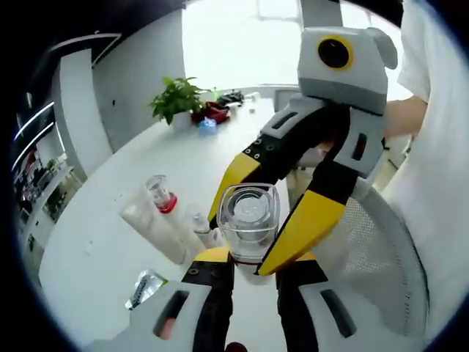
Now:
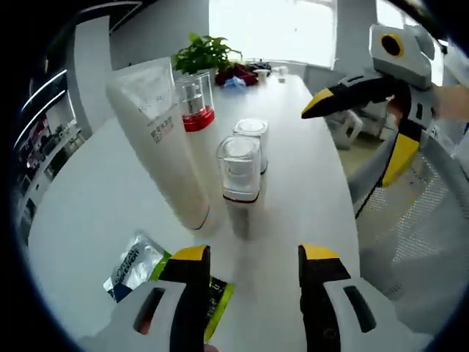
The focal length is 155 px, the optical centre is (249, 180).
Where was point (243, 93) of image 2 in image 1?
[215, 134]
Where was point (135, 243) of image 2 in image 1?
[143, 275]
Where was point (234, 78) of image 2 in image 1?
[206, 120]
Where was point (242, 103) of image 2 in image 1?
[213, 147]
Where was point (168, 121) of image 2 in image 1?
[152, 218]
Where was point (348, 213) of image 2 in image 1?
hidden
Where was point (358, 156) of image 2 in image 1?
hidden
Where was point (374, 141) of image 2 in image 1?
hidden
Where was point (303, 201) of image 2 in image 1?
hidden
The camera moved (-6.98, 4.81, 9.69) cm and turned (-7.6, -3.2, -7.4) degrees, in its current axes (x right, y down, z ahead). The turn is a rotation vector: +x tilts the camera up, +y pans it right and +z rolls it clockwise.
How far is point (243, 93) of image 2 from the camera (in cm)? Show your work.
Same point in image 1: (215, 134)
Lens distortion: too large to triangulate
Estimated depth: about 64.0 cm
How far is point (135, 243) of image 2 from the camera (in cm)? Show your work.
Same point in image 1: (143, 275)
Lens distortion: too large to triangulate
Estimated depth: about 16.0 cm
